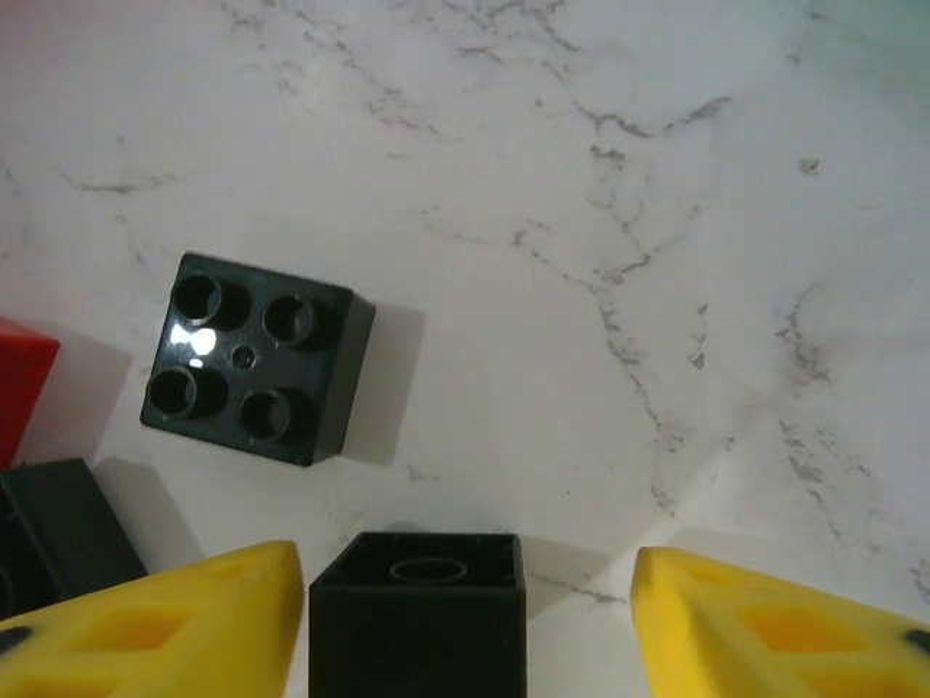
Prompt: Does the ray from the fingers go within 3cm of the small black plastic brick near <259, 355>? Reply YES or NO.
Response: NO.

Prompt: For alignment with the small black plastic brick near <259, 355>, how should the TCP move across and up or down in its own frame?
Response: Left 3.6cm, up 3.1cm.

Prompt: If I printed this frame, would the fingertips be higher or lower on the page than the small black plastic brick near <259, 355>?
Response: Lower.

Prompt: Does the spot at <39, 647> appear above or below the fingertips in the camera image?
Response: Below.

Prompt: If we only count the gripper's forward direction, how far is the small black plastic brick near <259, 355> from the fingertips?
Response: About 1.8cm.

